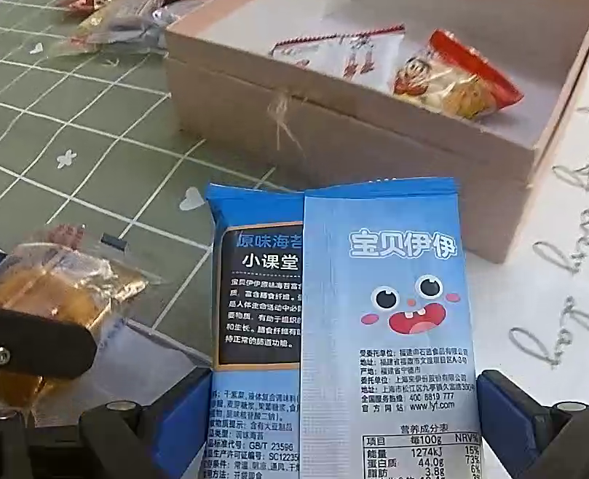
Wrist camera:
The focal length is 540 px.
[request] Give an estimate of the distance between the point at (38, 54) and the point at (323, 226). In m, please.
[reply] 0.372 meters
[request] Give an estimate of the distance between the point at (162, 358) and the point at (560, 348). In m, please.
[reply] 0.166 meters
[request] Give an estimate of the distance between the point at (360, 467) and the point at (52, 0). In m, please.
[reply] 0.542 meters
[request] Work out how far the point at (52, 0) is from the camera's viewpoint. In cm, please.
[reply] I'd estimate 48.2 centimeters.
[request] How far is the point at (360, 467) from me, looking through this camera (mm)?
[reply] It's roughly 119 millimeters from the lens.
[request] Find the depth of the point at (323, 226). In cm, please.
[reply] It's 15.2 centimeters away.
